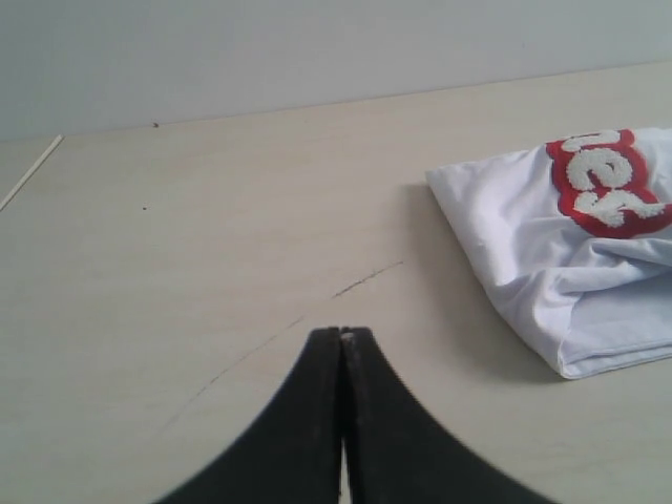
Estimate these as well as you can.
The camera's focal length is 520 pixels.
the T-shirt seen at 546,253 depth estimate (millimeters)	356
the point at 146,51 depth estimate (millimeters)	615
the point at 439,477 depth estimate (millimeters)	63
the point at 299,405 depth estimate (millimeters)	83
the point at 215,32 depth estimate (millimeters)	605
